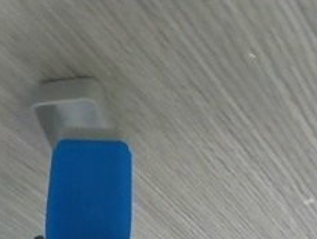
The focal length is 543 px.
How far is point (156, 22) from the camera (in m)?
0.152
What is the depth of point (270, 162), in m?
0.197
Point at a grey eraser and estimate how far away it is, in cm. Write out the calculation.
Pixel: (75, 111)
Endpoints: (34, 116), (108, 106)
Span in pixels = √((108 − 34)² + (116 − 106)²) = 75 px
Actual span ≈ 2.6 cm
Distance = focal length × actual span ÷ span in pixels = 543 × 2.6 ÷ 75 = 18.8 cm
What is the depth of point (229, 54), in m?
0.159
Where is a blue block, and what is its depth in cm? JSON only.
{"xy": [88, 209], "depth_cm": 12.9}
